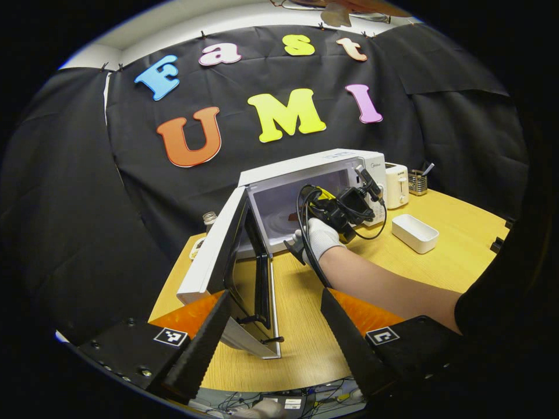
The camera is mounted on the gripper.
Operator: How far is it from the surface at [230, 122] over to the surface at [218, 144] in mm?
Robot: 130 millimeters
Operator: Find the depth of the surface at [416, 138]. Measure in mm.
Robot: 850 millimeters
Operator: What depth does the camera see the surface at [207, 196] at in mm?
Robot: 798 millimeters
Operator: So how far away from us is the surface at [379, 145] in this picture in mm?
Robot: 874 millimeters
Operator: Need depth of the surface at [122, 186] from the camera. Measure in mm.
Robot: 612 millimeters
